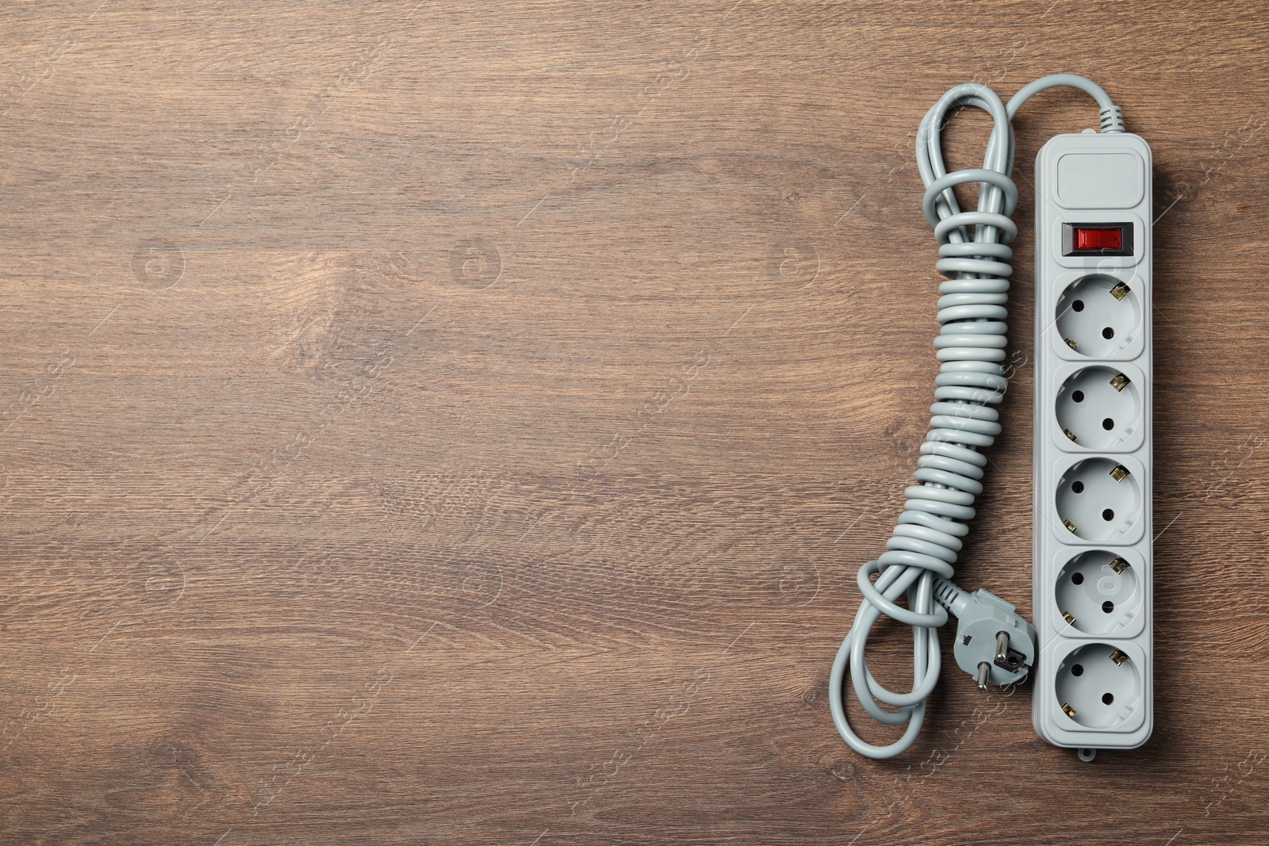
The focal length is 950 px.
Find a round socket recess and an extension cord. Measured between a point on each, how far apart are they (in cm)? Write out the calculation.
Round socket recess: pixel (1098, 316), depth ≈ 45.5 cm
Extension cord: pixel (976, 429), depth ≈ 42.9 cm
Difference across the image ≈ 8.7 cm
Depth difference = 45.5 - 42.9 = 2.6 cm
Total distance = √(difference across the image² + depth difference²) = √(8.7² + 2.6²) = 9.1 cm
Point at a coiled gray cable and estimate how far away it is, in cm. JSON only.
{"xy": [951, 408], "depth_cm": 43.5}
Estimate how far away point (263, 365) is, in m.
0.487
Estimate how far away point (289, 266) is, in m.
0.487
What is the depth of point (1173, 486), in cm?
47.4
